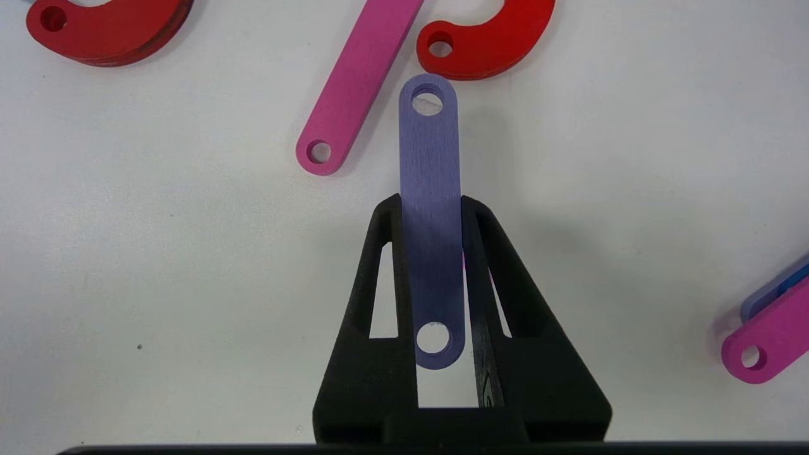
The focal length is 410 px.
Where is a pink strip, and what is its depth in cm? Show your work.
Pixel: (360, 82)
Opposite edges: (333, 69), (378, 92)
Span in the image = √((378 - 333)² + (92 - 69)²) = 51 px
Physical span ≈ 1.9 cm
Depth = focal length · physical span / span in the image = 410 · 1.9 / 51 = 15.3 cm
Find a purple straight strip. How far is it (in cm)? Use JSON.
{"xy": [429, 158], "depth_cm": 12.0}
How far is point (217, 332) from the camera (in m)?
0.158
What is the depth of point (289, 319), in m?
0.159
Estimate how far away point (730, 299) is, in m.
0.164
